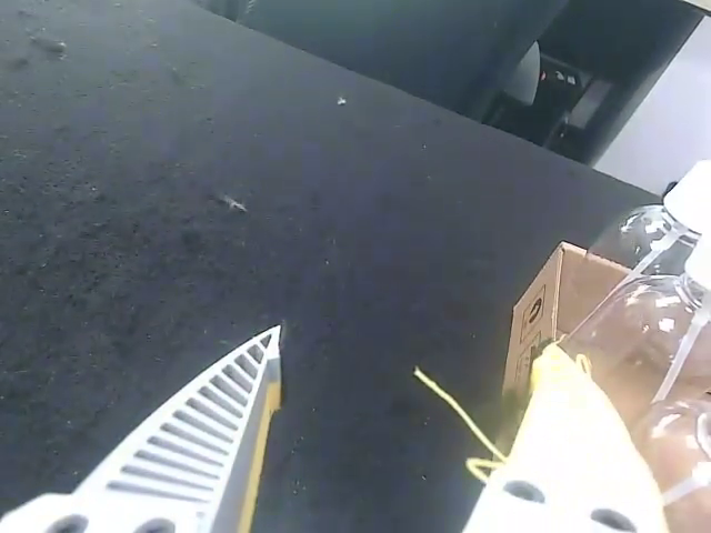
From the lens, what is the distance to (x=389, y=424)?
0.21 m

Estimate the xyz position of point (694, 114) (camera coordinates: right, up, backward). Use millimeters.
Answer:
(1076, 443, -1534)

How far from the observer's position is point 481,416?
0.749 feet

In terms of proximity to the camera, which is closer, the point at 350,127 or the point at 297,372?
the point at 297,372

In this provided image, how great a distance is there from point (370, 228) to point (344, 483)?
0.15 m

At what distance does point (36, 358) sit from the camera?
7.74 inches

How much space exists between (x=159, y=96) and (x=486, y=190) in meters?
0.23

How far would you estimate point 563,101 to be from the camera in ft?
5.29

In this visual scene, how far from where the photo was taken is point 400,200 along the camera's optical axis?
320 mm

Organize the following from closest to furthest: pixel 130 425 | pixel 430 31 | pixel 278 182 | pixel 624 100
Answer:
pixel 130 425 → pixel 278 182 → pixel 430 31 → pixel 624 100

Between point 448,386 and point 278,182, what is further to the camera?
point 278,182

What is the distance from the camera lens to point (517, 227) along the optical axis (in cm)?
33.4

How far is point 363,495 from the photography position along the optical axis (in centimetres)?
19.2

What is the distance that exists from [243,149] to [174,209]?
70mm

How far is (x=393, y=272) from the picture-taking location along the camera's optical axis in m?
0.28

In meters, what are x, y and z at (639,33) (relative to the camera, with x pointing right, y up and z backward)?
(0.830, 0.631, -1.405)

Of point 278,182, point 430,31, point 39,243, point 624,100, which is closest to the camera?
point 39,243

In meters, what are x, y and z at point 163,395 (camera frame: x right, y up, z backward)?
(-0.069, -0.053, -0.198)

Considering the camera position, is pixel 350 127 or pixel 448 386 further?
pixel 350 127

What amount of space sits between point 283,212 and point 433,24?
41.1cm

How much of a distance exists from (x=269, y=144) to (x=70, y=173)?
0.12 metres

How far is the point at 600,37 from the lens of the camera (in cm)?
145.5

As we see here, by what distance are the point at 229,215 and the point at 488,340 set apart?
0.15 m
